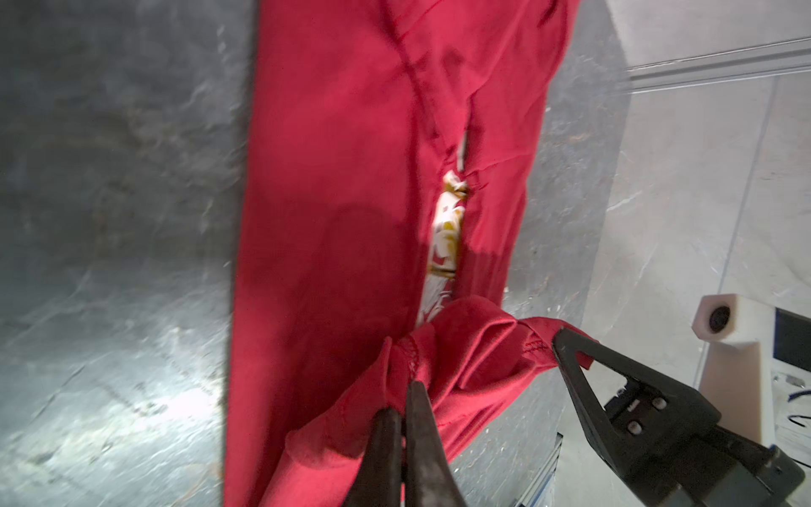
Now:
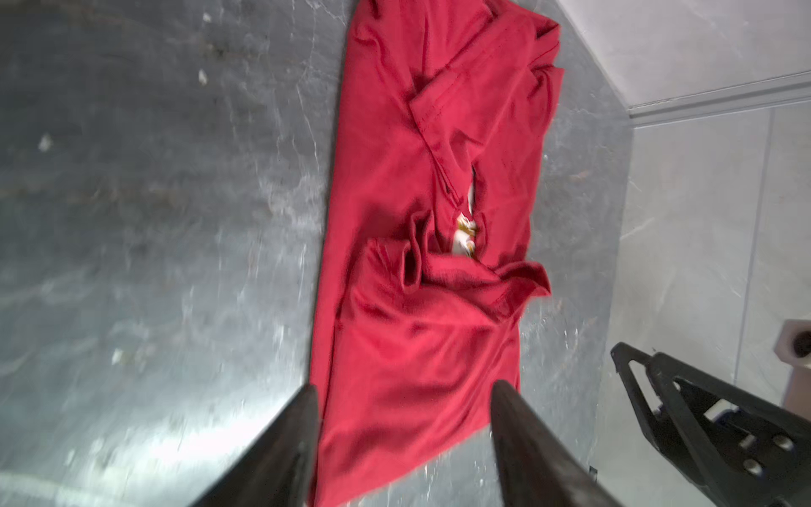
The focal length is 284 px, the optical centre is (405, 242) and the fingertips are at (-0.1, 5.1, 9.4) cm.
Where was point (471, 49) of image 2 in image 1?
out of view
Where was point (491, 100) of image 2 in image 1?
[497, 12]
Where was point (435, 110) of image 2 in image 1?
[421, 7]
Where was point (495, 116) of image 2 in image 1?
[500, 37]
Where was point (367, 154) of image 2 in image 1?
[314, 60]
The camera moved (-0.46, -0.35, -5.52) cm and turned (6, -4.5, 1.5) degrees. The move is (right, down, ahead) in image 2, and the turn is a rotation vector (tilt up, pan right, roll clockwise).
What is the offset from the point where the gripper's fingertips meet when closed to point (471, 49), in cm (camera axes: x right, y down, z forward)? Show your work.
Same point in image 1: out of view, so can't triangulate
Depth ~ 21.9 cm
Right of the camera ~ 5.1 cm
Down from the camera ~ -13.9 cm
Offset = (right, down, depth) - fingertips = (5.1, -13.9, 21.9) - (-0.1, 5.1, 9.4) = (5.2, -19.0, 12.5) cm
Between the fingers? no
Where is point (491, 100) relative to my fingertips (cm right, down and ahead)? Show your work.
Same point in image 1: (497, 12)
Lens distortion: small
Corrected for the turn = (497, 12) rotated by (-6, 4.5, -1.5) degrees = (509, 50)
Parallax in y = 50 - 100 = -50 px
Pixels from centre = 50 - 242 = -192 px
Depth = (focal length * move down - pixels from centre * move ahead) / parallax = (284 * (-0.35) - (-192) * (-5.52)) / (-50) = (-99.4 - 1059.84) / (-50) = -1159.24 / (-50) = 23.2 cm
Right of the camera ~ 7.0 cm
Down from the camera ~ -10.8 cm
Offset = (right, down, depth) - fingertips = (7.0, -10.8, 23.2) - (-0.1, 5.1, 9.4) = (7.1, -15.9, 13.8) cm
Between the fingers? no
